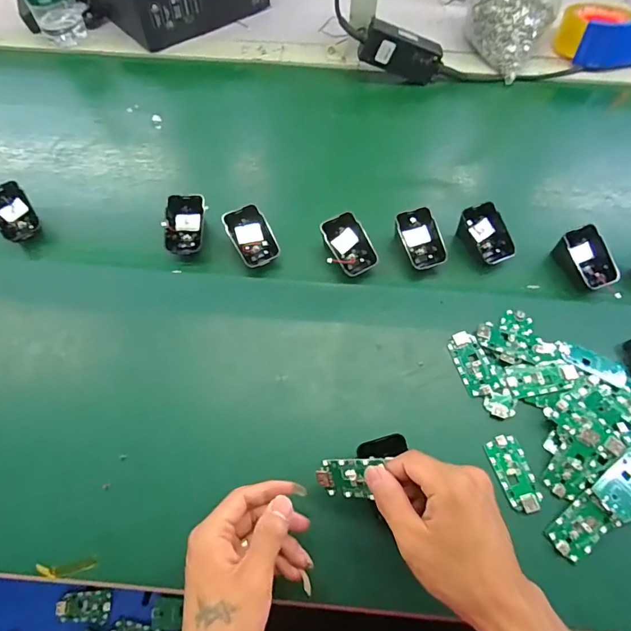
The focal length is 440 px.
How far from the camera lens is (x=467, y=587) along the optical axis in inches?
10.88

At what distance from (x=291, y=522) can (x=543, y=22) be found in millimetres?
769

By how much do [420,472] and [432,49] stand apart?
594 millimetres

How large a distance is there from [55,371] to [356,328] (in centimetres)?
30.8

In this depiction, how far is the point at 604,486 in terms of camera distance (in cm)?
38.3

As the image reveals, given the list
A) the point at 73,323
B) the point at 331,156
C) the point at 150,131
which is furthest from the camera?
the point at 331,156

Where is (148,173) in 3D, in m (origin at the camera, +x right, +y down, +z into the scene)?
(-0.218, -0.185, 0.560)

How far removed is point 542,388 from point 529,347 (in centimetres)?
4.2

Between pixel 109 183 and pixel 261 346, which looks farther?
pixel 109 183

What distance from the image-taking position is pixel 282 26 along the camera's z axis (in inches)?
28.25

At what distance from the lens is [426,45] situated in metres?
0.619

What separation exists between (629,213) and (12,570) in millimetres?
755

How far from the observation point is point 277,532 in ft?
1.024

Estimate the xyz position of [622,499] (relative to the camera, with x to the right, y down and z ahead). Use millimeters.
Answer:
(261, 156, 377)

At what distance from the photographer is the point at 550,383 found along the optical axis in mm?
426

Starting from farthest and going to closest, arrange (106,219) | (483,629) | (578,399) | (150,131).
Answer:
(150,131) → (106,219) → (578,399) → (483,629)

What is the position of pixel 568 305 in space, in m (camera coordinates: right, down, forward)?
(0.278, -0.011, 0.482)

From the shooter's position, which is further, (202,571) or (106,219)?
(106,219)

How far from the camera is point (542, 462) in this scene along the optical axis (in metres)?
0.402

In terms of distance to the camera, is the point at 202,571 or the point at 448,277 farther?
the point at 448,277

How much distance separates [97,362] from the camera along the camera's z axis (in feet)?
1.454

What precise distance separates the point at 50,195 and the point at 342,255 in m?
0.371

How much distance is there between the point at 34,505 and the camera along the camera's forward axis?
39.3 cm
